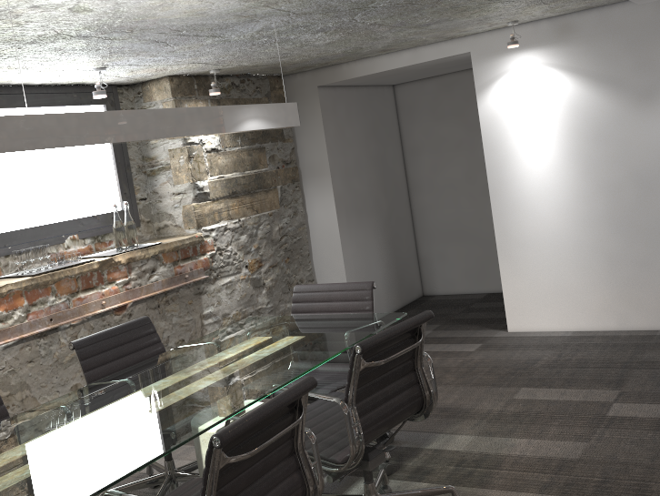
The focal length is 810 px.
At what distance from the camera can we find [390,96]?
24.4ft

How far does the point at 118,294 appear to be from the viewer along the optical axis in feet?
15.6

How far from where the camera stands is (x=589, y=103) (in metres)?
5.32

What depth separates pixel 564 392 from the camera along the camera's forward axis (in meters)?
4.43

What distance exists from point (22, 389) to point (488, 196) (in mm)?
4436

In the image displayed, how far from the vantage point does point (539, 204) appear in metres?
5.61

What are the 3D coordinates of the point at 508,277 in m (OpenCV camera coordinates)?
(1.29, 0.21, 5.83)

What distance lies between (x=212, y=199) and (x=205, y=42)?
159 centimetres

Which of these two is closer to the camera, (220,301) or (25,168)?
(25,168)

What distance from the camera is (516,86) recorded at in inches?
218

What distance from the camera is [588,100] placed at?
532cm

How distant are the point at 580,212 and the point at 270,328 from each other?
8.73 ft

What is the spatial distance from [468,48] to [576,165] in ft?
3.66

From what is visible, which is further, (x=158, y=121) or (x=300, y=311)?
(x=300, y=311)

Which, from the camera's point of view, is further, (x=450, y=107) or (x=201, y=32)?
(x=450, y=107)

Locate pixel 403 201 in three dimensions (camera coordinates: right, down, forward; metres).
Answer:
(0.68, -0.43, 7.50)

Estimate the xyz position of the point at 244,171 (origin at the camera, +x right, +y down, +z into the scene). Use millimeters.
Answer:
(-635, -565, 5939)

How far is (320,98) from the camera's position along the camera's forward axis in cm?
637

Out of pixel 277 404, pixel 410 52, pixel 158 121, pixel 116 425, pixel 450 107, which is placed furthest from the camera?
pixel 450 107

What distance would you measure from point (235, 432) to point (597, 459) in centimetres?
208

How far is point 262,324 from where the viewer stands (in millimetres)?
3928

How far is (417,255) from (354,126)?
1.54m

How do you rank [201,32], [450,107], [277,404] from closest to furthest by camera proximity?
[277,404], [201,32], [450,107]
